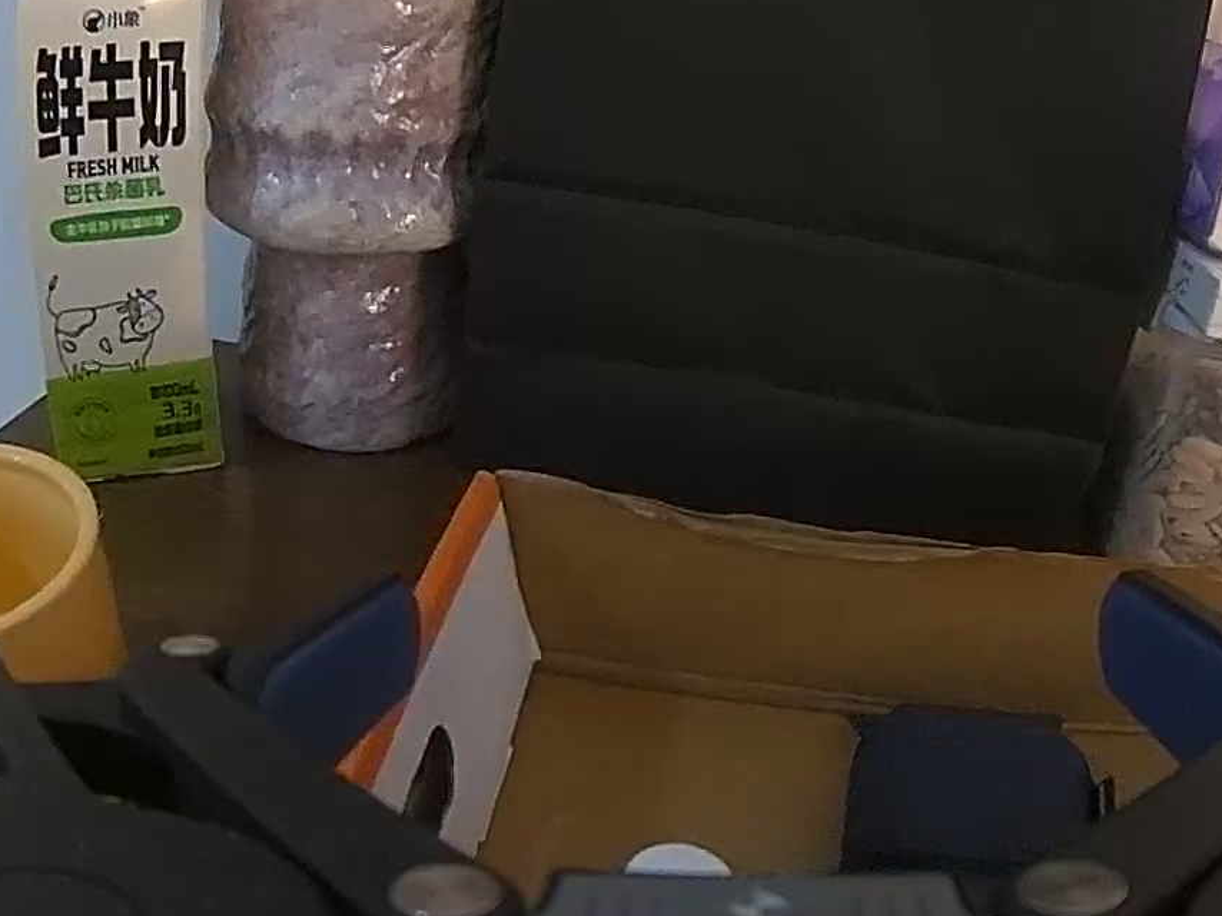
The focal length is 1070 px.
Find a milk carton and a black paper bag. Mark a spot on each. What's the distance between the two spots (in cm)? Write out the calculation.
Milk carton: pixel (120, 181), depth ~ 33.9 cm
Black paper bag: pixel (843, 109), depth ~ 37.9 cm
Offset in the image plane ~ 26.6 cm
Depth offset = 37.9 - 33.9 = 4.0 cm
Straight-line distance = sqrt(offset in the image plane**2 + depth offset**2) = sqrt(26.6**2 + 4.0**2) = 26.9 cm
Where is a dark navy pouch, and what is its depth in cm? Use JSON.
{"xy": [972, 789], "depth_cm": 26.5}
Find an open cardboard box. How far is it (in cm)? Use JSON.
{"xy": [800, 596], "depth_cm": 31.4}
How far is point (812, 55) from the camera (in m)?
0.37
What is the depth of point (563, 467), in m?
0.43
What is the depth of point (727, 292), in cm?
40.4
